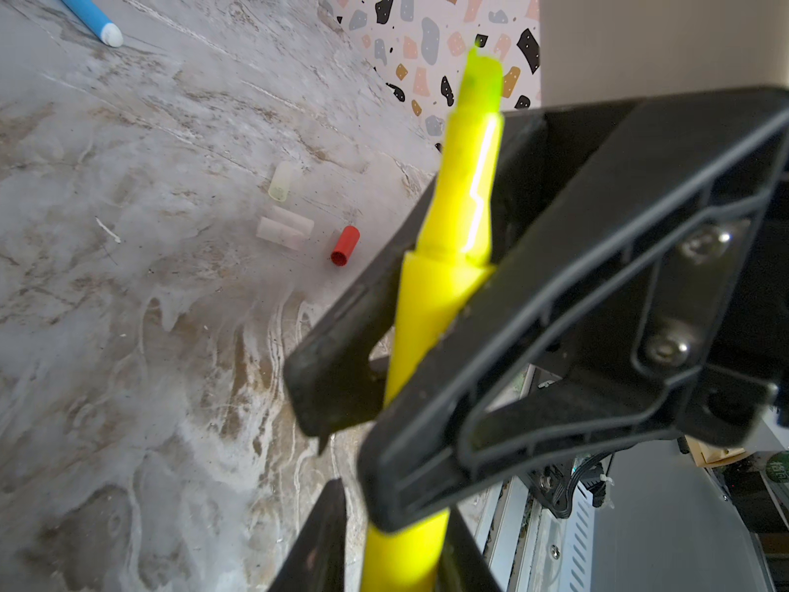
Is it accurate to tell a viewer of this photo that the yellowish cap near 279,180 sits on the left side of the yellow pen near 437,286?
yes
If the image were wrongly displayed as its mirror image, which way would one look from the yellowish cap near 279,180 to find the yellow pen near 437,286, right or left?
left
